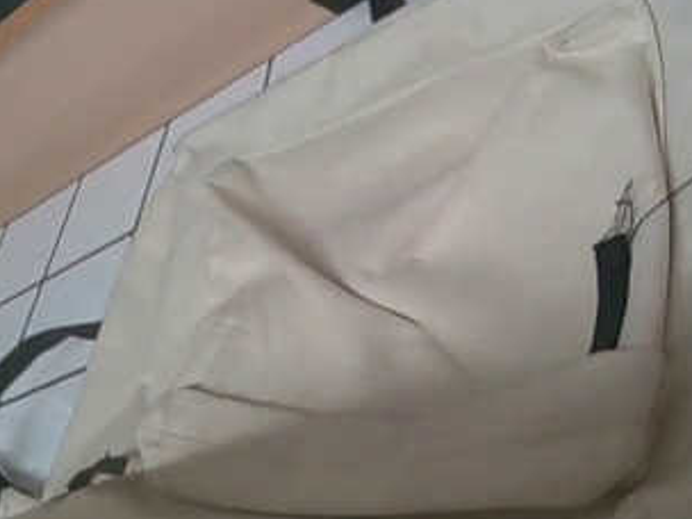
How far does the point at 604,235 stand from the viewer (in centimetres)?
28.0

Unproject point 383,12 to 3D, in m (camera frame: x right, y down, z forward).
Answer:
(0.021, -0.134, 0.495)

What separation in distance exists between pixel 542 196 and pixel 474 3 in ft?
0.347

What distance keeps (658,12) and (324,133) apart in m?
0.164

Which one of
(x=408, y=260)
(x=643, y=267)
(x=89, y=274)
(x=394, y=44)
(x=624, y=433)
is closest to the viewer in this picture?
(x=624, y=433)

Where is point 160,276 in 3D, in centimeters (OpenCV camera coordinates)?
(-9.5, 0.9, 46.6)

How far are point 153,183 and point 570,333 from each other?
38.8 cm

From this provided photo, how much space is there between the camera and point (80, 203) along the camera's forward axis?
0.662 m

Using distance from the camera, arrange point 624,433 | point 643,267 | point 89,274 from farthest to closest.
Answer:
point 89,274, point 643,267, point 624,433

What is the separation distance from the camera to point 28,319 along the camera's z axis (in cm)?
61.2

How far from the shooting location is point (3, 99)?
0.685 metres

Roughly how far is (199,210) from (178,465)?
150 mm

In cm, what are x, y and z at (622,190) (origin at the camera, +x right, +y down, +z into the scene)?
(8.8, -2.2, 28.4)

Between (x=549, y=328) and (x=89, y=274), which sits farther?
(x=89, y=274)

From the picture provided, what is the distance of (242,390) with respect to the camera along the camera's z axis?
35.9cm

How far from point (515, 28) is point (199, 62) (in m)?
0.331

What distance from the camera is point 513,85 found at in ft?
1.127

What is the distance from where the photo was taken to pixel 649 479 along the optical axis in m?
0.232

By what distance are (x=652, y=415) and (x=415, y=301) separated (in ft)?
0.364

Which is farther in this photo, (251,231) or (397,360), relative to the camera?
(251,231)

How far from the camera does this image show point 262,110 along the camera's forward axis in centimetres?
45.2

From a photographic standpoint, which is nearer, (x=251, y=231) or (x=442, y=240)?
(x=442, y=240)

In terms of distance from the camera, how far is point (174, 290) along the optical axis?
0.449m
